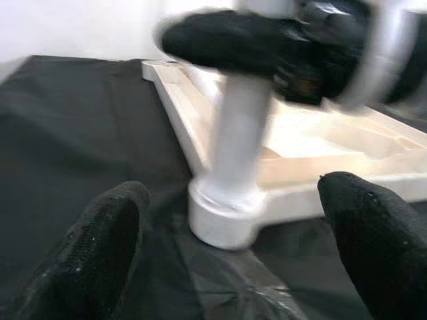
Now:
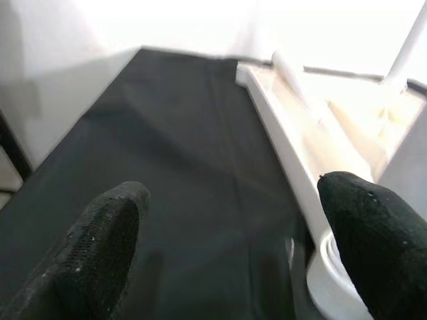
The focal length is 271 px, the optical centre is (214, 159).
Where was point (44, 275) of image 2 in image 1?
on the gripper
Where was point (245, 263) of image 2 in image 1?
hidden
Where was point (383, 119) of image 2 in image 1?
hidden
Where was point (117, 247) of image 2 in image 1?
on the gripper
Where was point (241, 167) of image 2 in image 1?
[142, 151]
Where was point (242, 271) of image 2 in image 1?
hidden
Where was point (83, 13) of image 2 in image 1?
out of view
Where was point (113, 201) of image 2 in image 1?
on the gripper
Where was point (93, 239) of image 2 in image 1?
on the gripper
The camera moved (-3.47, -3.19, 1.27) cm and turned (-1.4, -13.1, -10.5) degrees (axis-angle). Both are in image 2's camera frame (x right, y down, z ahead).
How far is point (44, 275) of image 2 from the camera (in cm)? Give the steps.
Match in image 1: it moves with the camera, so can't triangulate
Estimated depth ≈ 5.7 cm
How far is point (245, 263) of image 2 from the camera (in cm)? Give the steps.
Match in image 1: hidden, so can't triangulate
Estimated depth ≈ 18.9 cm
